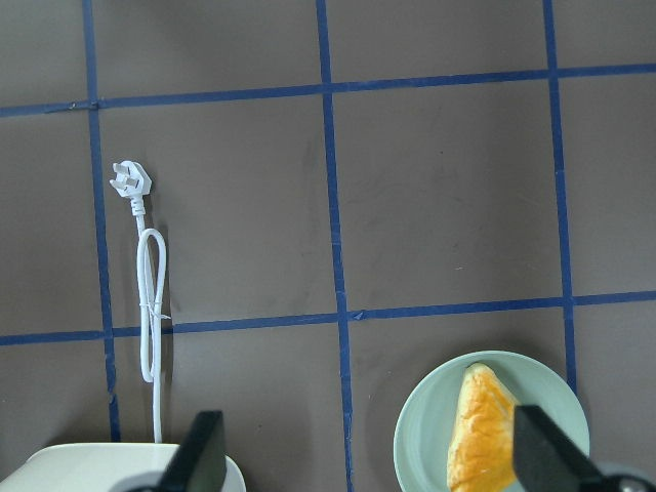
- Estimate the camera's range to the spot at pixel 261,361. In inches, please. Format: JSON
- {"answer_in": 19}
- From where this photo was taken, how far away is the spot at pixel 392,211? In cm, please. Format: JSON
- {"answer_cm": 49}
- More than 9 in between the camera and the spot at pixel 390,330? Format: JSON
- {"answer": true}
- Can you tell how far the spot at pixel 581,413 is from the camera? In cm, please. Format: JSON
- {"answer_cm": 47}
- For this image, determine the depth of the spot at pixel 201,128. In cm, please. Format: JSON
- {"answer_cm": 49}
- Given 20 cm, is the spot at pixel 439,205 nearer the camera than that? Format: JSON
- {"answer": false}
